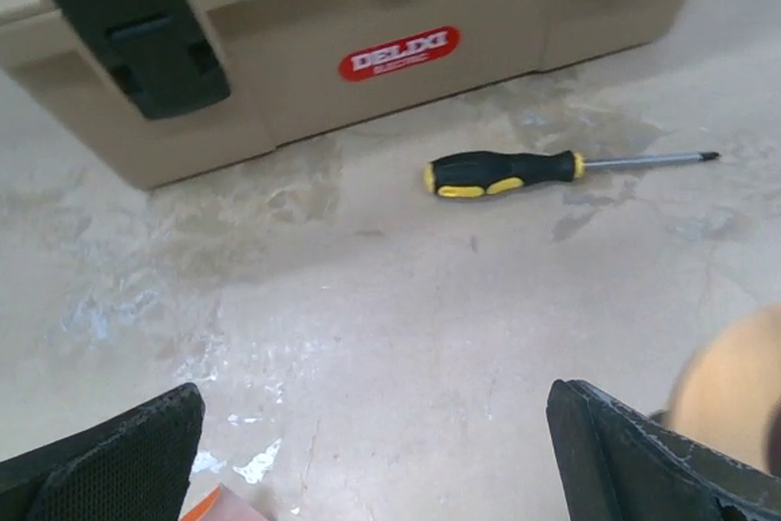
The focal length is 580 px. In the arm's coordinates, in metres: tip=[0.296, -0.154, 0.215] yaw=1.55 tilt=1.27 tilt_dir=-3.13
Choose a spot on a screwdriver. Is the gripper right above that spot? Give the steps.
Screwdriver: at (468, 175)
Spot straight below the gripper: (424, 483)
Gap right in the picture ≈ 0.030 m
Gap up in the picture ≈ 0.186 m
Picture right, in the arm's axes = (cos(yaw), sin(yaw)) = (cos(1.55), sin(1.55)) = (0.021, 1.000)
Picture up, in the arm's axes = (-sin(yaw), cos(yaw)) = (-1.000, 0.021)
Move = gap right * picture right + gap up * picture up = 0.030 * (0.021, 1.000) + 0.186 * (-1.000, 0.021) = (-0.185, 0.034) m
New position = tip + move = (0.296, -0.154) + (-0.185, 0.034) = (0.111, -0.120) m
Distance to move = sqrt((-0.185)^2 + 0.034^2) = 0.188 m
Lined up (within 0.02 m)? 0.188 >= 0.02, so no
